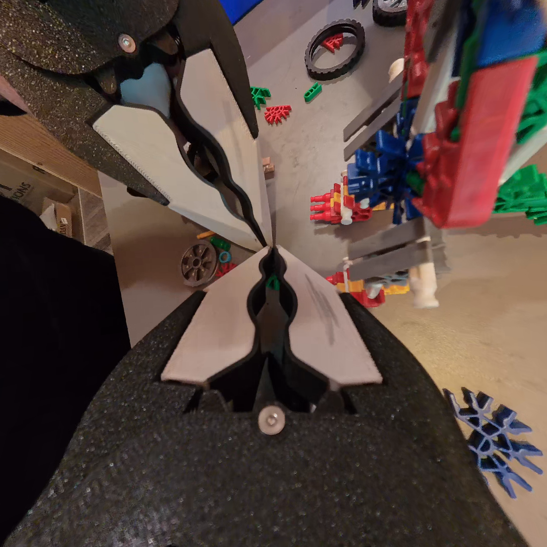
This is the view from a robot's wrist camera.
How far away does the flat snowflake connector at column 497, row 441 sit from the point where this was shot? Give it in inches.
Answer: ~3.8 in
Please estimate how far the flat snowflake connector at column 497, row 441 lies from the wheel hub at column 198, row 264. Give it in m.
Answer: ~0.197 m
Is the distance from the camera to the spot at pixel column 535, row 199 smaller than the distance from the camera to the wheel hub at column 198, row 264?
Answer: yes
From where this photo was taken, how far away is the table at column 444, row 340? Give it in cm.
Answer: ~11.4 cm
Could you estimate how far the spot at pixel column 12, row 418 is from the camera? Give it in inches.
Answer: ~6.1 in
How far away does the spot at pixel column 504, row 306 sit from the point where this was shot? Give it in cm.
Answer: ~10.8 cm
